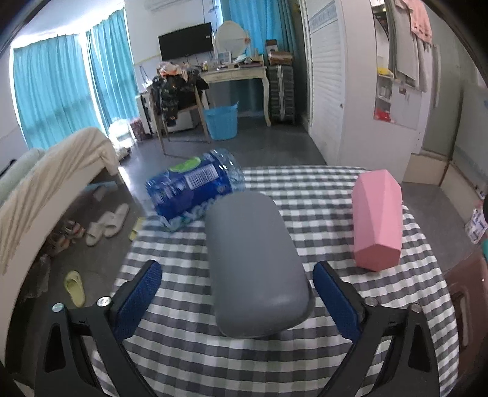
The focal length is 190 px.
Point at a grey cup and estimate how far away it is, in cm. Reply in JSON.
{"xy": [256, 262], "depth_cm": 10.9}
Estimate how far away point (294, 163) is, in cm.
129.4
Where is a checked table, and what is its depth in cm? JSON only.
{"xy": [194, 360], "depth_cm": 11.4}
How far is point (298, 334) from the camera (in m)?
0.12
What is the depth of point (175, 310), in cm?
15.0
